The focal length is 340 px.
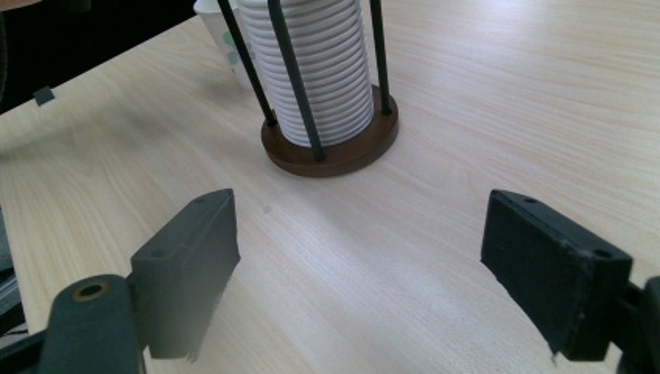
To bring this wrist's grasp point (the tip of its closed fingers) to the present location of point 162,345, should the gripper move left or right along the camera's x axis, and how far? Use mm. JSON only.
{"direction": "left", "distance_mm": 43}

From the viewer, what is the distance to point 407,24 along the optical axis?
1.187ft

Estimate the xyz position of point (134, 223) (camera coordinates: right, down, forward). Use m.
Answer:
(-0.141, 0.027, 0.243)

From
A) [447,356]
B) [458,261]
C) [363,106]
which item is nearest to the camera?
[447,356]

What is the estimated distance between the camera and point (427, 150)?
0.769 feet

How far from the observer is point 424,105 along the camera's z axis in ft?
0.875

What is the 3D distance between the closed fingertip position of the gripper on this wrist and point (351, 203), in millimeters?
104

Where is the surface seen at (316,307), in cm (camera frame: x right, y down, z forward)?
(-0.7, 6.3, 17.6)

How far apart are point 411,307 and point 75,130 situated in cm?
38.0

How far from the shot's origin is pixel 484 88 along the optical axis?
0.874 feet

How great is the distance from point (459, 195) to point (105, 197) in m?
0.267

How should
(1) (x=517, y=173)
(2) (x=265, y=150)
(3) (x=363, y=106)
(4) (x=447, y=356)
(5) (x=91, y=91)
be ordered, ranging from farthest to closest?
(5) (x=91, y=91) → (2) (x=265, y=150) → (3) (x=363, y=106) → (1) (x=517, y=173) → (4) (x=447, y=356)

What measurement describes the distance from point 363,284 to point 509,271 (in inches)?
4.11

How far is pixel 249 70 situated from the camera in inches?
9.30

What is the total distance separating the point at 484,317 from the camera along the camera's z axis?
15.7 centimetres

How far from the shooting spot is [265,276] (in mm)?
194

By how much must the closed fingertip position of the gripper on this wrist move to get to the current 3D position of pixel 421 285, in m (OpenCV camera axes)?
(0.038, 0.044, 0.060)

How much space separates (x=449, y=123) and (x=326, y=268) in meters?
0.140

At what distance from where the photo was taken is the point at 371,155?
0.231 meters

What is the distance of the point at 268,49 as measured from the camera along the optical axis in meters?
0.193

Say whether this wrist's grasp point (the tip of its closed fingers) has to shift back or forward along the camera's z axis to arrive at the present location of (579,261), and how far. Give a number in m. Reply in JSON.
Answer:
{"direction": "back", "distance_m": 0.050}

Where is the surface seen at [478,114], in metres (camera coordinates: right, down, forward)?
(0.110, -0.053, 0.247)

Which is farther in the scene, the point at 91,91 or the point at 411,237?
the point at 91,91

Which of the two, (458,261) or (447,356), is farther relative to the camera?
(458,261)

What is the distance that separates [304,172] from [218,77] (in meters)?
0.201

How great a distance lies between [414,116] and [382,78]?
1.84 inches

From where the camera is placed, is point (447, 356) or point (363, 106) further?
point (363, 106)
